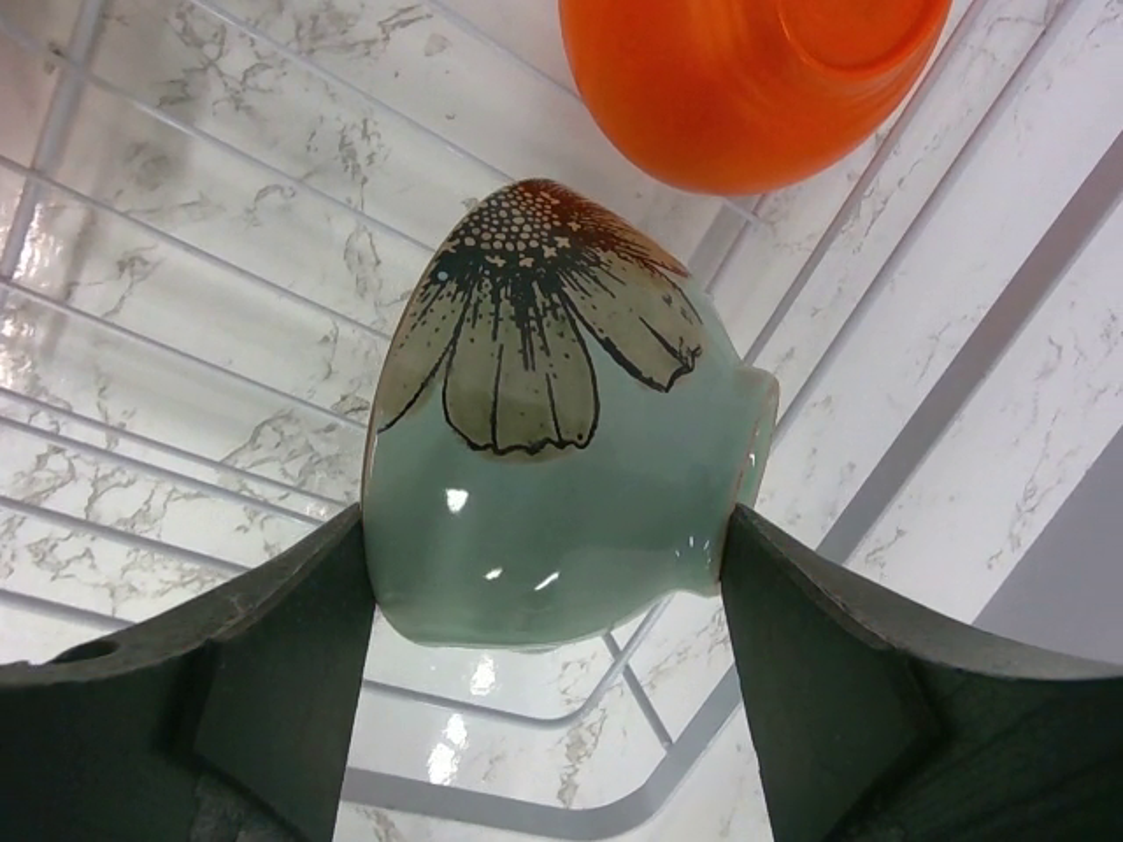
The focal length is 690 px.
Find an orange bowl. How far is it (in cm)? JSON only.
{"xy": [730, 97], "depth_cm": 16.5}
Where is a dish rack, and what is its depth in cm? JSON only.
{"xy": [236, 176], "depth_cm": 20.8}
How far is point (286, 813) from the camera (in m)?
0.09
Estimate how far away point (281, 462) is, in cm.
24.9
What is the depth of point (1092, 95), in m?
0.26
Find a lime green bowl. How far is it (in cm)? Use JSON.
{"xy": [571, 434], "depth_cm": 12.2}
